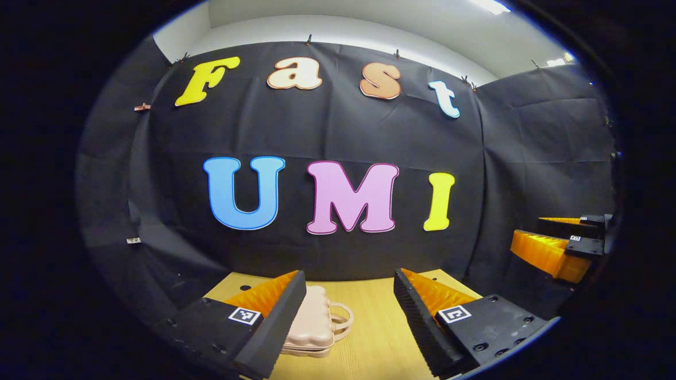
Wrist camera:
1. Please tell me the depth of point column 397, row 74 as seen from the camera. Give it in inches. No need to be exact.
Relative to the camera, point column 397, row 74 sits at a depth of 25 in.
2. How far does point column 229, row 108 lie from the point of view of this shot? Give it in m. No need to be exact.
The z-distance from the camera to point column 229, row 108 is 0.55 m.
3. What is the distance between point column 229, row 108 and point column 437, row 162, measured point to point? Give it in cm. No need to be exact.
Point column 229, row 108 and point column 437, row 162 sit about 87 cm from each other.
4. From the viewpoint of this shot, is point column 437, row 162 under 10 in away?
No
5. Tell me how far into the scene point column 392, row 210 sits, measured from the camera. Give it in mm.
Along the camera's viewing axis, point column 392, row 210 is 674 mm out.
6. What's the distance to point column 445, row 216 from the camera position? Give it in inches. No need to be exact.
Seen from the camera, point column 445, row 216 lies at a depth of 28 in.
